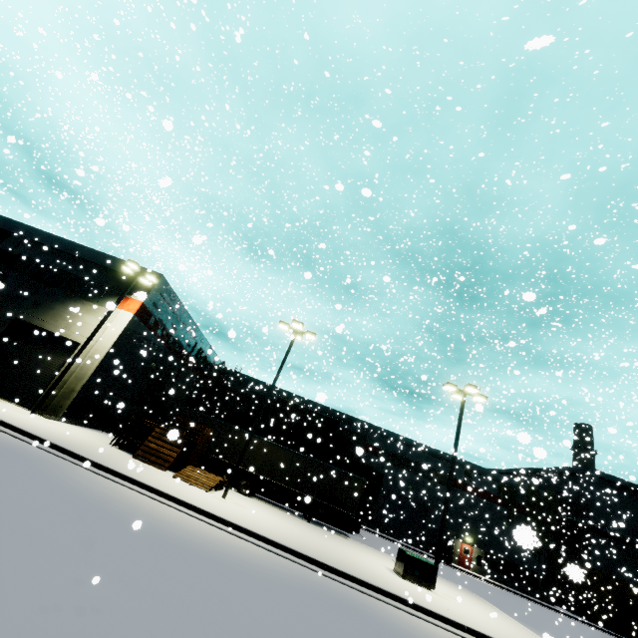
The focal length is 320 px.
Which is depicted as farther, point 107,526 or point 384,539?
point 384,539

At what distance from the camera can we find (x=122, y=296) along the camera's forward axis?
2022cm

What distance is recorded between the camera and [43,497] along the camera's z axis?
7.51m

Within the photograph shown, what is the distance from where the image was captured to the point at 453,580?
23.3 metres

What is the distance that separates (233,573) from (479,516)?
39747mm

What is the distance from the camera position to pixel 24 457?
10055 millimetres

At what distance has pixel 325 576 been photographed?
422 inches

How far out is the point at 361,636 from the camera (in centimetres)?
716

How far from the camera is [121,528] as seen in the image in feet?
24.8

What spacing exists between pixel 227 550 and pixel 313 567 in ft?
11.4

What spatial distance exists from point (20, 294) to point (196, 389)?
19.0 metres

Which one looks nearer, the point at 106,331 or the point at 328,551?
the point at 328,551

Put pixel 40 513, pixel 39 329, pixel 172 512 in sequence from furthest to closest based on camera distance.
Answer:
pixel 39 329 > pixel 172 512 > pixel 40 513

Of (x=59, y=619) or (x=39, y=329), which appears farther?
(x=39, y=329)

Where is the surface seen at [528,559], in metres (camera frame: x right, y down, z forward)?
(23.39, 26.84, 35.56)

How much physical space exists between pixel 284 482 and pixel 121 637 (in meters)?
21.3

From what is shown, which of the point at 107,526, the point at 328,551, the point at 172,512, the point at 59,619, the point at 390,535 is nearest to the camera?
the point at 59,619

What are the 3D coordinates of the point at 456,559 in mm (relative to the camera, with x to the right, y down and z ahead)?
(15106, 26532, 35156)

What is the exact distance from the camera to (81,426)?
20750 mm

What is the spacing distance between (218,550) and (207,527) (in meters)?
2.10

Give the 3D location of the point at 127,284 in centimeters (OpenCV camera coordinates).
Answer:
(-1368, -245, 2273)

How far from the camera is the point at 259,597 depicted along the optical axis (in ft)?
22.9

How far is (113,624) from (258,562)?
5.94m
